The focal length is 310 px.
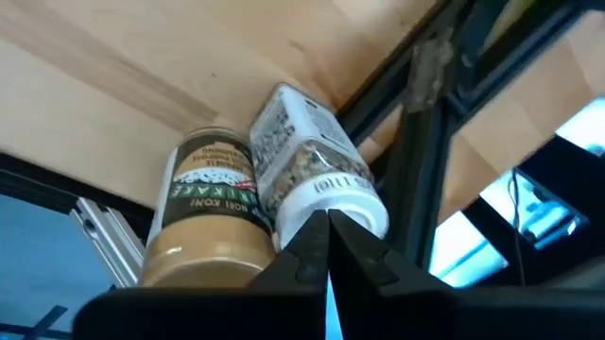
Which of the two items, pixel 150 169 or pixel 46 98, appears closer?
pixel 46 98

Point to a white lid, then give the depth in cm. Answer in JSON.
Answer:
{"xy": [333, 201], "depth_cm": 12.0}

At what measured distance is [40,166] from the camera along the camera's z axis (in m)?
0.195

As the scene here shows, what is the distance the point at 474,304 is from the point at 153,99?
195mm

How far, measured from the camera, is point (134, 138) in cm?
19.7

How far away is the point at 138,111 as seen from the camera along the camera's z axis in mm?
188

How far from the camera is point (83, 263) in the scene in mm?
1217

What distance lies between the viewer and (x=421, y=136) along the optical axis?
0.147 metres

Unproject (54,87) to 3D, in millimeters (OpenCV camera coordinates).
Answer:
(-137, -46, 170)

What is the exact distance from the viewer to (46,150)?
0.190 meters

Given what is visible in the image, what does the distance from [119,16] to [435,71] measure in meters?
0.165

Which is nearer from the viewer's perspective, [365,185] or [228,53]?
[365,185]

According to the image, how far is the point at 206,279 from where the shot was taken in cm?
12.2

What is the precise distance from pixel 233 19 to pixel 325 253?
5.84 inches

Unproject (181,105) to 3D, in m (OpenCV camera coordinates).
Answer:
(-0.074, -0.040, 0.191)

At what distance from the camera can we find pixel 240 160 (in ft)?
0.582

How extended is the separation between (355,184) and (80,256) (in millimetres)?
1423

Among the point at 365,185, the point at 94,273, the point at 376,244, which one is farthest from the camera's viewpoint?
the point at 94,273
